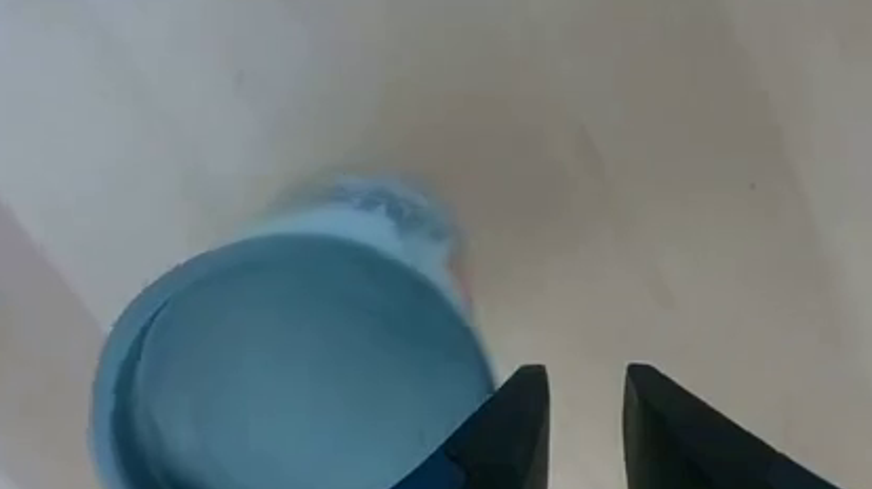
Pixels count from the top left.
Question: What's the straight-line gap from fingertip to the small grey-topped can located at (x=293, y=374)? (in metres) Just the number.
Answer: 0.050

